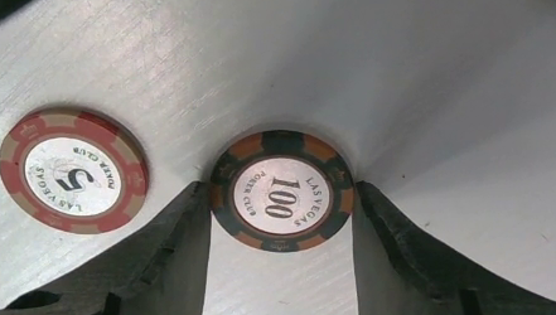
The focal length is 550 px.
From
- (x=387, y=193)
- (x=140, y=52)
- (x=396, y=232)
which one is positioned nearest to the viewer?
(x=396, y=232)

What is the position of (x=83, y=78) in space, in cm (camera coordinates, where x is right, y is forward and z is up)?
(-4.8, 13.5, 2.0)

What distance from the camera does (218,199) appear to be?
0.152m

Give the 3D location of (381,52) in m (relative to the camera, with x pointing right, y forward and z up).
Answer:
(0.025, 0.128, 0.025)

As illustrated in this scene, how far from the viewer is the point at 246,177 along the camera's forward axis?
0.147 m

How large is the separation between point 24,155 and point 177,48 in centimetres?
5.3

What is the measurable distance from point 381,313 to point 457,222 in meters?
0.064

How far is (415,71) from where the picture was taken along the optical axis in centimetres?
13.1

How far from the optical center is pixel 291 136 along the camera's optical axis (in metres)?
0.141

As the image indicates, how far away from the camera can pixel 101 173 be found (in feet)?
0.485

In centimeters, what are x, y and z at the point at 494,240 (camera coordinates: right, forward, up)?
(6.4, 15.9, -2.4)

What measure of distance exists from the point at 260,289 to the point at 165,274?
0.296 ft

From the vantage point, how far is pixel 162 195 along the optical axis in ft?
0.506

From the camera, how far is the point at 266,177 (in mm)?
147

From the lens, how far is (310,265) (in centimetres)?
16.7

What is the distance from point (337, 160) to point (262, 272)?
0.048m

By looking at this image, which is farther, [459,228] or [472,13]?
[459,228]

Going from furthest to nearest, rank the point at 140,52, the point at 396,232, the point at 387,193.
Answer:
the point at 387,193, the point at 140,52, the point at 396,232

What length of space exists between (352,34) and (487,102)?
0.039m

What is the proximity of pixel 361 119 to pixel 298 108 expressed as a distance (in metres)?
0.016

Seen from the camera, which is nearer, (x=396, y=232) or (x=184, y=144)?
(x=396, y=232)

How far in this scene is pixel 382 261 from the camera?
9.7cm

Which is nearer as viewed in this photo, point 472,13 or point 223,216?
point 472,13
